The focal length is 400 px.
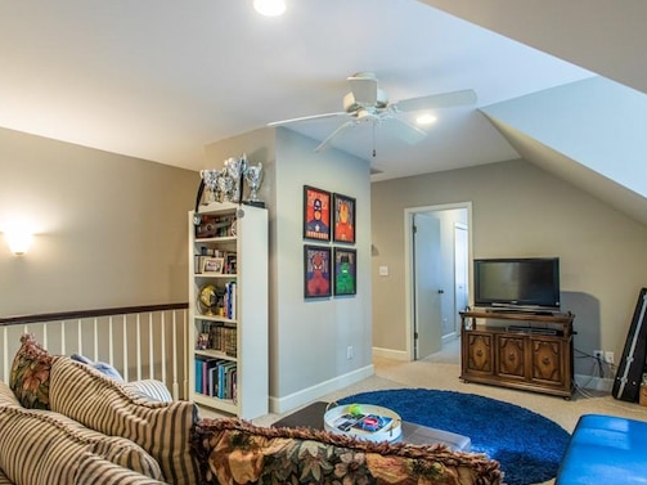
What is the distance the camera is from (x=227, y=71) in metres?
2.45

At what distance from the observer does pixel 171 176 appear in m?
4.62

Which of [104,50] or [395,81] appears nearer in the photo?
[104,50]

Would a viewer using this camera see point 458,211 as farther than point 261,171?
Yes

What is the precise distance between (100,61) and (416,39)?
1792mm

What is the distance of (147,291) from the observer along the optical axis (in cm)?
427

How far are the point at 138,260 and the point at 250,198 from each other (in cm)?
165

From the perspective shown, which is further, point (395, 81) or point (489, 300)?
point (489, 300)

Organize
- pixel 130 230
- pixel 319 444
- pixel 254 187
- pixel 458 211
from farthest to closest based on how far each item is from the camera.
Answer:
pixel 458 211 > pixel 130 230 > pixel 254 187 > pixel 319 444

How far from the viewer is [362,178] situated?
4460mm

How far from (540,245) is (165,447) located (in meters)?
4.45

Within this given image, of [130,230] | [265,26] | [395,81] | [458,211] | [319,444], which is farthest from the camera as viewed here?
[458,211]

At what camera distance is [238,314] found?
10.3 feet

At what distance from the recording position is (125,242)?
13.5 feet

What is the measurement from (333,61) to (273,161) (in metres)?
1.24

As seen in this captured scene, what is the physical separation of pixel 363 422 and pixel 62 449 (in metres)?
1.40

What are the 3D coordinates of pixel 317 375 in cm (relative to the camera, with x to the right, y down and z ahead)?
(-6, 124, 370)

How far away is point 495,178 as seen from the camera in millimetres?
4699

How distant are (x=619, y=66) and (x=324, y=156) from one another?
9.05 ft

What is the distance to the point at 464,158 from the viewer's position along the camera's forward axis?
14.9 ft

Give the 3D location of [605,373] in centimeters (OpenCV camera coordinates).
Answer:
(278, 130, 397)

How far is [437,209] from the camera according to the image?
5.16 m

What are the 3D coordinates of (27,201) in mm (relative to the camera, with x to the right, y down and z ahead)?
(-2613, -362, 3456)
